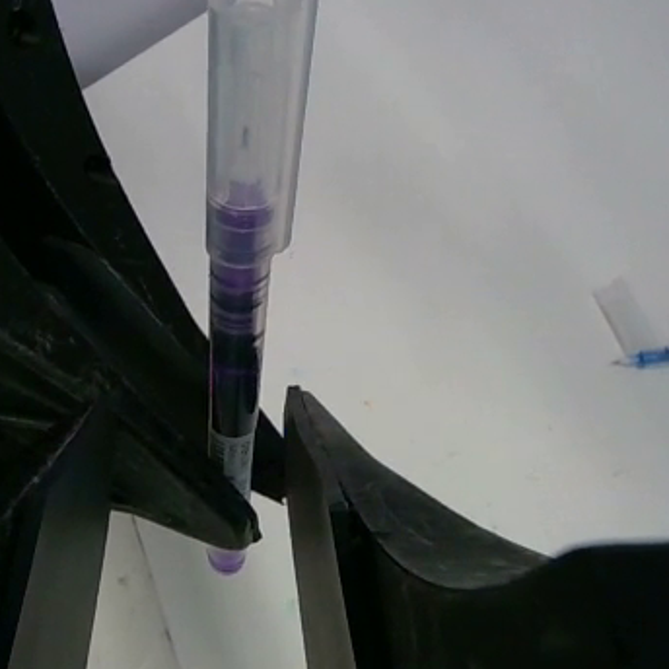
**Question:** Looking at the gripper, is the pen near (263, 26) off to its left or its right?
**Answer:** It's right for the pen near (263, 26).

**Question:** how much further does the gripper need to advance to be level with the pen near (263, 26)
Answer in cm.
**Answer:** About 1.5 centimeters.

